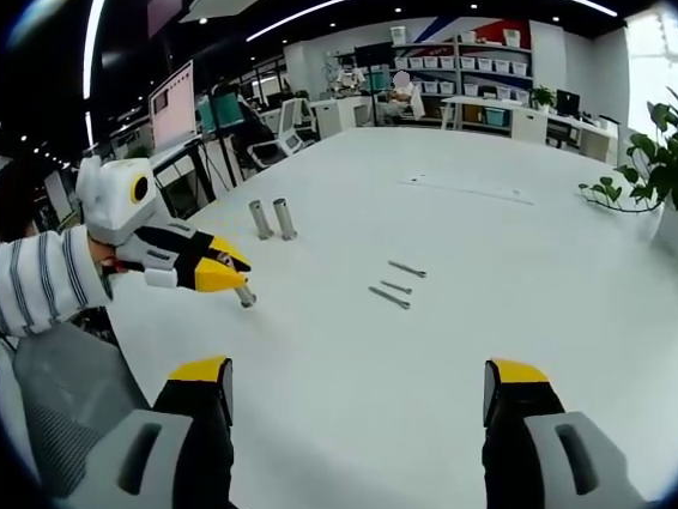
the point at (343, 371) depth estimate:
0.21 metres
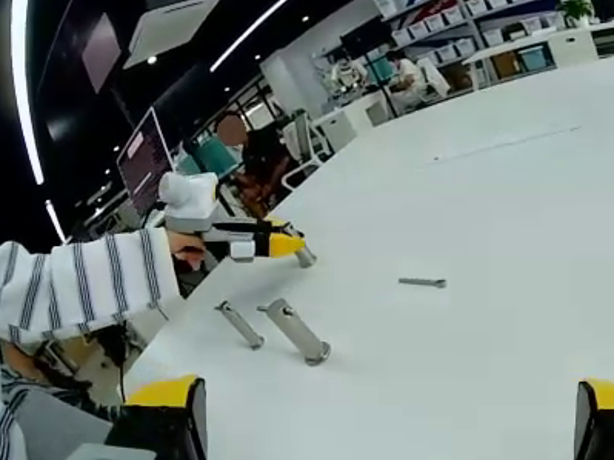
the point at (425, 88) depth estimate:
3.98 metres
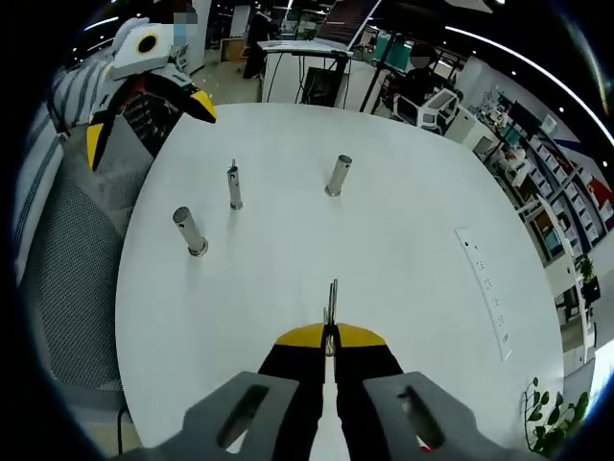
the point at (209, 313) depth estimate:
0.18 metres
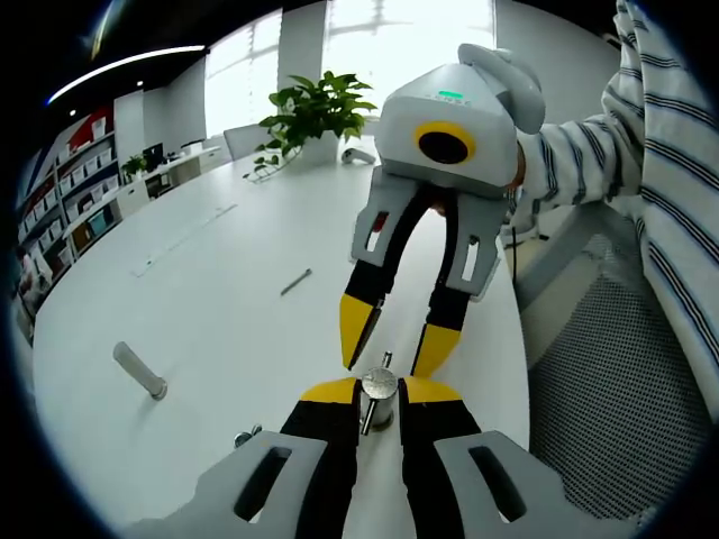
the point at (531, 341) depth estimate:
0.25 metres
